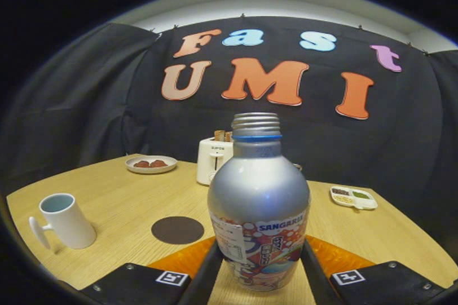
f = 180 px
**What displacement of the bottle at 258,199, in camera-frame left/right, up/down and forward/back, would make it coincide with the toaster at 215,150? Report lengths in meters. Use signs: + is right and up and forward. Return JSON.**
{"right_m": -0.123, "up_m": 0.094, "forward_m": 0.435}

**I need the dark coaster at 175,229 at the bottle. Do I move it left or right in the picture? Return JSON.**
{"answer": "right"}

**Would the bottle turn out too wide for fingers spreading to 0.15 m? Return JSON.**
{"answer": false}

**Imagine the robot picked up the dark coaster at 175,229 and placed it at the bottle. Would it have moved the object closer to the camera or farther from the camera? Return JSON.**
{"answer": "closer"}

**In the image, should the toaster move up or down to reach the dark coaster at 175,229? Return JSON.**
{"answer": "down"}

